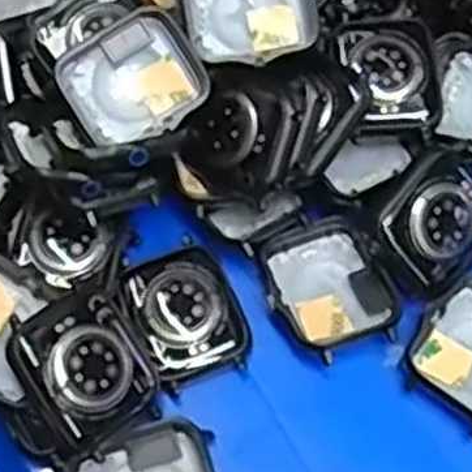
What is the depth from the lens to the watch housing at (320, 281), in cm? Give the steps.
Edges: (266, 243), (332, 362)
True size across the view ≈ 4.5 cm
Size in the image = √((332 - 266)² + (362 - 243)²) = 136 px
Focal length ≈ 940 px
Distance from the camera = focal length · true size / size in the image = 940 · 4.5 / 136 = 31.1 cm
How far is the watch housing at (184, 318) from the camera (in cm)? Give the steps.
Edges: (159, 256), (210, 371)
True size across the view ≈ 4.1 cm
Size in the image = √((210 - 159)² + (371 - 256)²) = 126 px
Distance from the camera = focal length · true size / size in the image = 940 · 4.1 / 126 = 30.6 cm
